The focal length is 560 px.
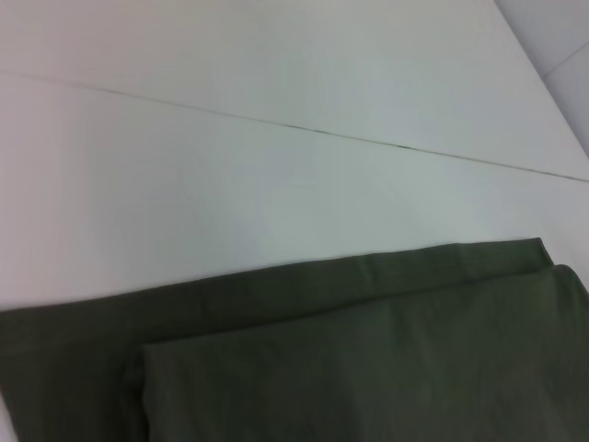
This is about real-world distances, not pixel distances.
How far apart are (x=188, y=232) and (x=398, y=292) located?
0.166m

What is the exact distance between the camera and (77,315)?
0.839ft

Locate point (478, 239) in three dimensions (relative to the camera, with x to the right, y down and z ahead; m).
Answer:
(0.171, 0.014, 0.507)

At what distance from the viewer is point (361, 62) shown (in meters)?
0.550

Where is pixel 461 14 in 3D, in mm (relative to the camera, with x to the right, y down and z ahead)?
(247, -300, 808)

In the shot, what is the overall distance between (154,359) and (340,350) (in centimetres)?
12.2

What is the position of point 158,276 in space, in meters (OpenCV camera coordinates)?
(-0.067, 0.027, 0.292)

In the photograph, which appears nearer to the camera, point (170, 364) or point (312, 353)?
point (170, 364)

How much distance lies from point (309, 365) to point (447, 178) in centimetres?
28.3

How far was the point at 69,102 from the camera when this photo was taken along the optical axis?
31.5 centimetres

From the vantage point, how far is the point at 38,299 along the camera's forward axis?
250 mm

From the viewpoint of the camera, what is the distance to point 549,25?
0.875m

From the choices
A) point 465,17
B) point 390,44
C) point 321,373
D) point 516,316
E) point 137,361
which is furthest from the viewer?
point 465,17

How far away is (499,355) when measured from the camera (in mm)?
432

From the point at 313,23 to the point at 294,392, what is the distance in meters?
0.363

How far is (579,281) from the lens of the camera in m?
0.544

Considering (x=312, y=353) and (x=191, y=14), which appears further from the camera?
(x=191, y=14)

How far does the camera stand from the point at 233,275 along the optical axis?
32.0cm

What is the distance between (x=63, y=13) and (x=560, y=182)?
1.951ft

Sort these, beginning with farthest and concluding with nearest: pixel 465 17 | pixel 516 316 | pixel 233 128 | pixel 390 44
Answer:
pixel 465 17
pixel 390 44
pixel 516 316
pixel 233 128

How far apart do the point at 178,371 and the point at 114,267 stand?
0.199 ft

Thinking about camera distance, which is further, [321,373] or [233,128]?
[233,128]

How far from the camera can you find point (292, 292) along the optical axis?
1.115 ft
